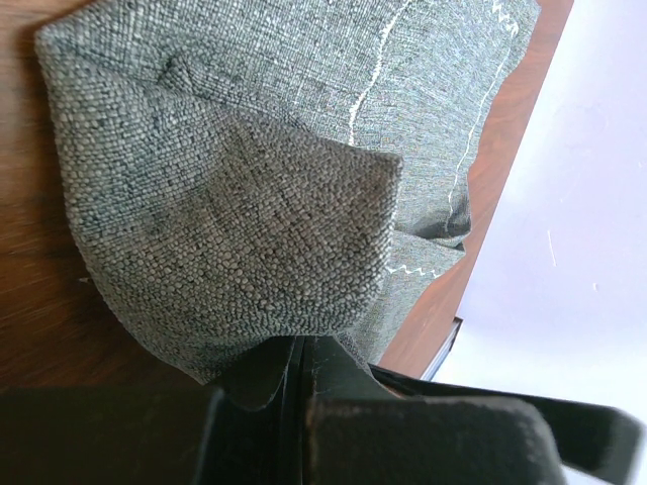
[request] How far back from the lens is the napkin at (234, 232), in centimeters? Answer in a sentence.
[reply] In camera coordinates, the napkin at (234, 232) has a depth of 9.4 centimeters.
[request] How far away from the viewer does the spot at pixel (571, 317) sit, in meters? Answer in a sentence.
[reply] From the lens, the spot at pixel (571, 317) is about 0.631 meters away.
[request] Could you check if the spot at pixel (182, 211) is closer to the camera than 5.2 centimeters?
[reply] No.
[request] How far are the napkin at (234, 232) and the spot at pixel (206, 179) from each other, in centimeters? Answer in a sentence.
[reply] The napkin at (234, 232) and the spot at pixel (206, 179) sit about 1.6 centimeters from each other.
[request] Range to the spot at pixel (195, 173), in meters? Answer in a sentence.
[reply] From the viewpoint of this photo, the spot at pixel (195, 173) is 0.097 meters away.
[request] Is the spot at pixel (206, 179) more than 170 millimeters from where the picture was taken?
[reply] No.
